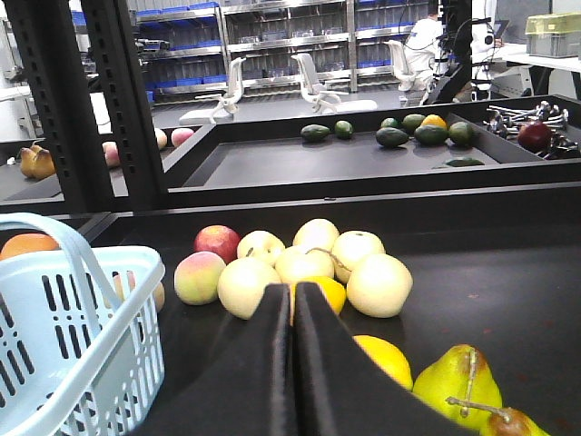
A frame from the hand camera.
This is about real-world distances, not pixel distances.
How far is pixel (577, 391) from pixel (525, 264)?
25.4 cm

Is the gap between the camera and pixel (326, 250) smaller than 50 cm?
no

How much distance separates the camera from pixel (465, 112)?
150.4 cm

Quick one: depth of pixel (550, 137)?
112.6 cm

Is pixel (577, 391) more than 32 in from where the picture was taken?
no

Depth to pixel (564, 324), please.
53.8 cm

